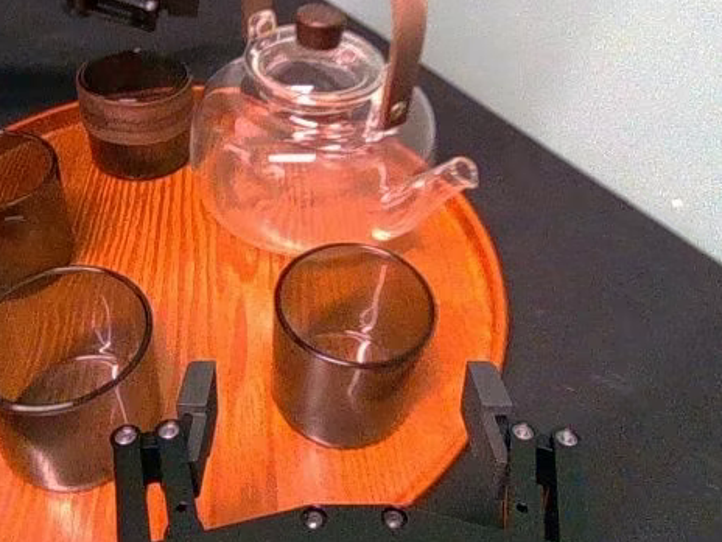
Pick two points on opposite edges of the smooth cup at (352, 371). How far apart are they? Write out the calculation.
Physical span ≈ 8.4 cm
Edge pixels: (350, 446), (357, 246)
Span in pixels = √((357 - 350)² + (446 - 246)²) = 200 px
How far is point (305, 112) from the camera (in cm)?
30.8
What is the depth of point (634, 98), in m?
0.404
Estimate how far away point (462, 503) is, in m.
0.247
